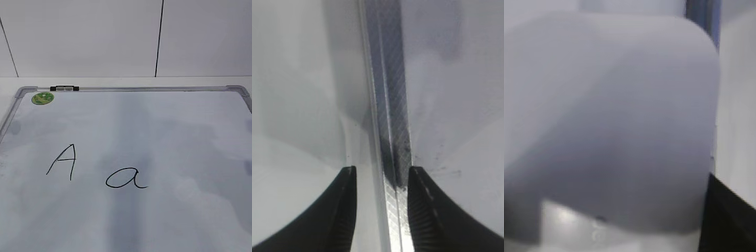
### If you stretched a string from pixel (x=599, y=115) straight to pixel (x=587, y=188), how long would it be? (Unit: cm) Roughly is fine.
I get 2 centimeters.

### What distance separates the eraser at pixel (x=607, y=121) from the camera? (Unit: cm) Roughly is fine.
It's roughly 9 centimeters from the lens.

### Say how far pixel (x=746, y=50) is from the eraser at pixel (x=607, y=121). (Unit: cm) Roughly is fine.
Close to 14 centimeters.

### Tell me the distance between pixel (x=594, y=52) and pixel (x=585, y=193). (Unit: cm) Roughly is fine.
Roughly 4 centimeters in a straight line.

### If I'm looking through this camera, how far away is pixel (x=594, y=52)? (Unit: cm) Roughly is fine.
It's 9 centimeters away.

